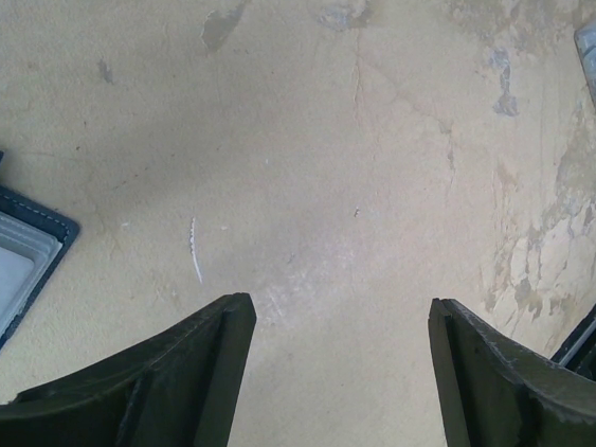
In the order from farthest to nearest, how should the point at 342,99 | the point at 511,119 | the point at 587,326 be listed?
the point at 587,326, the point at 511,119, the point at 342,99

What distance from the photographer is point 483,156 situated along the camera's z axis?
0.358 m

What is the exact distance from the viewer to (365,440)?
1.036 ft

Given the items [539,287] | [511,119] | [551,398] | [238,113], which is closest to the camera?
[551,398]

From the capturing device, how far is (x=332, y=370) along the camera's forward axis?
300mm

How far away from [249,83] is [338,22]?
0.076m

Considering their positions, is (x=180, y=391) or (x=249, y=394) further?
(x=249, y=394)

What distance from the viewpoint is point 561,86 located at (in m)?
0.403

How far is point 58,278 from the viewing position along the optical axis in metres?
0.229

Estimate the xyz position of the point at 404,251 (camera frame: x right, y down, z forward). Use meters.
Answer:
(0.078, 0.020, 0.323)

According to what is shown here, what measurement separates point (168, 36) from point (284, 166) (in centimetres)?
9.1

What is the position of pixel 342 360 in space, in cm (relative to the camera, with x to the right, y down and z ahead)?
(3.0, 9.2, 30.3)

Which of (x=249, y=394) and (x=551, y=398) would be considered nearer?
(x=551, y=398)

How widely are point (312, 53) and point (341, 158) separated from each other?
0.066m

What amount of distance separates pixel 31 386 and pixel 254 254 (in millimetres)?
121

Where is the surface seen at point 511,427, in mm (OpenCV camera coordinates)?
(34, 33, 68)

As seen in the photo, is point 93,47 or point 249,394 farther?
point 249,394

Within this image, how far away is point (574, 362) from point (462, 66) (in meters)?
0.322

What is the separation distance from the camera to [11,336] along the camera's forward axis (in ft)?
0.724

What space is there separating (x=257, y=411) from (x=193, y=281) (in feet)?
0.296

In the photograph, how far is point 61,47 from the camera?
0.739 ft

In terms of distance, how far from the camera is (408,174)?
0.322 metres

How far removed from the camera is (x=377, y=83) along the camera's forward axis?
1.005 ft
